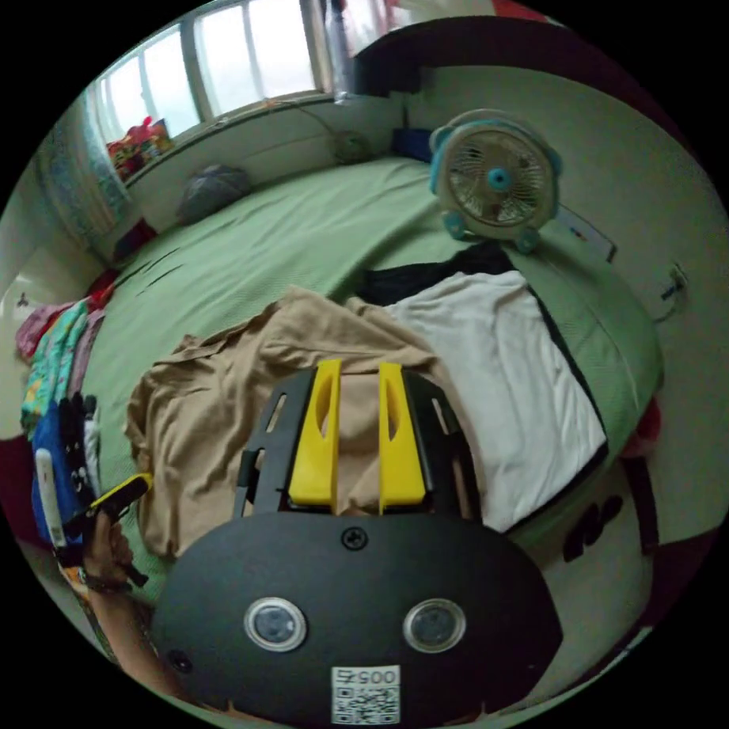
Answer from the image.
**I'm trying to tell which is farther from the camera, the point at (362, 240) or the point at (205, 263).**
the point at (205, 263)

**I'm trying to tell which is farther from the camera, the point at (292, 206) or the point at (252, 271).**
the point at (292, 206)

**I'm trying to tell which is farther from the camera, the point at (431, 300) or the point at (506, 478).**
the point at (431, 300)

**what is distance of the point at (550, 429) to the camera**
0.263 meters

**Tell me how far it is between the point at (506, 478) and the point at (431, 300).**
0.301 meters

**I'm wondering how far the point at (550, 429) is from the point at (252, 271).**
0.743 meters

